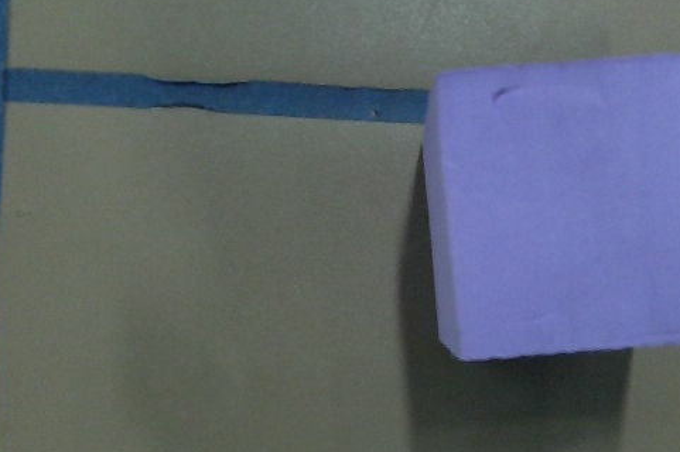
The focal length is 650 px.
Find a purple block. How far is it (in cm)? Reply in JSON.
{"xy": [583, 204], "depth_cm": 13.3}
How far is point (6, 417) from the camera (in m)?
0.19
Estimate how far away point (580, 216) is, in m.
0.13
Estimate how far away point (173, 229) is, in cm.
19.1
